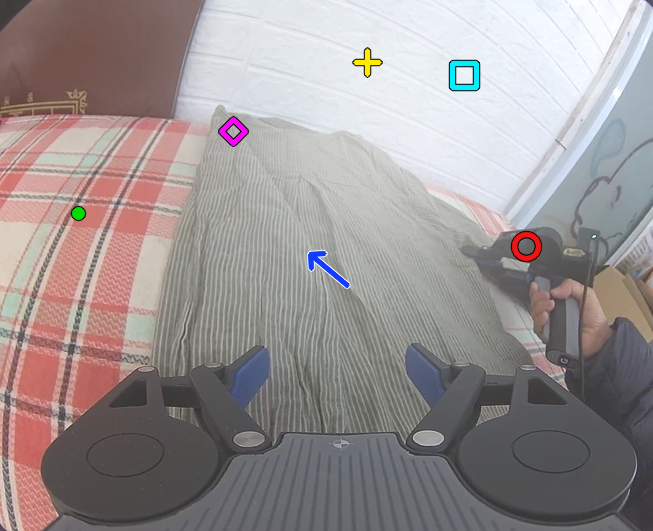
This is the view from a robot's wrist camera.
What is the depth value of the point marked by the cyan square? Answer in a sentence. The camera sees the point marked by the cyan square at a depth of 43.8 cm.
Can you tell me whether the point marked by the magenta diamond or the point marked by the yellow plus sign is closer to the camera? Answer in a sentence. Of the point marked by the magenta diamond and the point marked by the yellow plus sign, the lower depth value goes to the point marked by the magenta diamond.
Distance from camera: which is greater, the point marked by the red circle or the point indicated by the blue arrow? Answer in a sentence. Of the point marked by the red circle and the point indicated by the blue arrow, the one sitting further away is the point marked by the red circle.
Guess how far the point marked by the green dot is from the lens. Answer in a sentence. The camera sees the point marked by the green dot at a depth of 21.4 cm.
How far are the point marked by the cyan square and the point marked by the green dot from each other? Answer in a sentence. Measured point to point, the point marked by the cyan square and the point marked by the green dot are 61.6 cm apart.
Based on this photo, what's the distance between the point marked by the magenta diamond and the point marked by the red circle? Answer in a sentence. Going straight from the point marked by the magenta diamond to the point marked by the red circle covers 37.8 cm.
